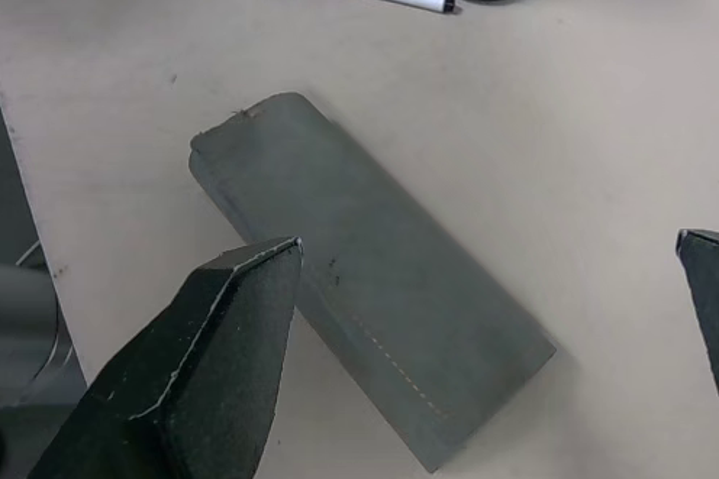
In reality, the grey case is 6 cm wide.
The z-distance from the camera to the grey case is 19 cm.
